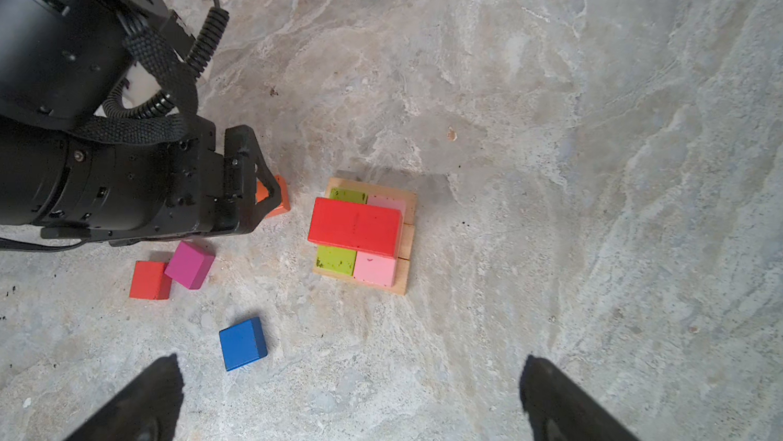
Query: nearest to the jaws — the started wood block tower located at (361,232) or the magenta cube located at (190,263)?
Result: started wood block tower
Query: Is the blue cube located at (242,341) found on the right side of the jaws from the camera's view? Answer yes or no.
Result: no
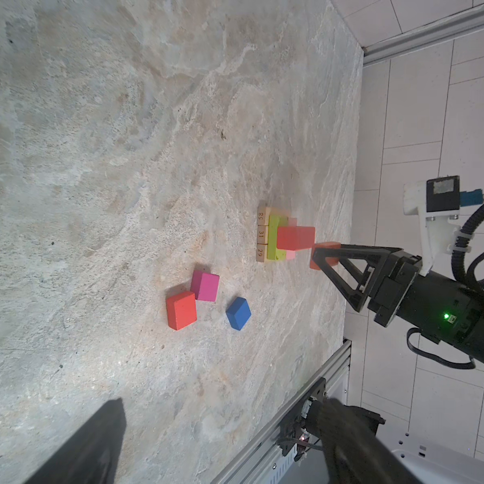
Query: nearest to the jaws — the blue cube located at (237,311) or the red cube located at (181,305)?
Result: red cube
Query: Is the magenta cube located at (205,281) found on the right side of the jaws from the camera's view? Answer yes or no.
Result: no
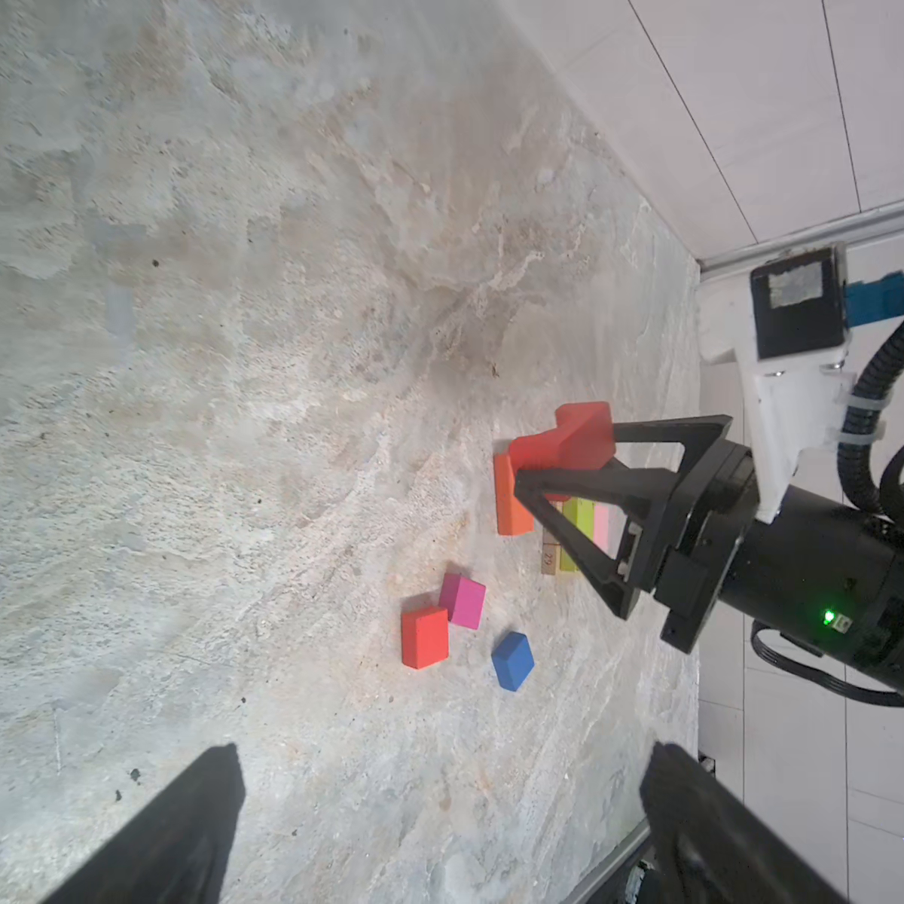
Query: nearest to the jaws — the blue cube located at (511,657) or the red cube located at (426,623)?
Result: red cube
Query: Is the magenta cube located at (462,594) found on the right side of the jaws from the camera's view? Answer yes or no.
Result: yes
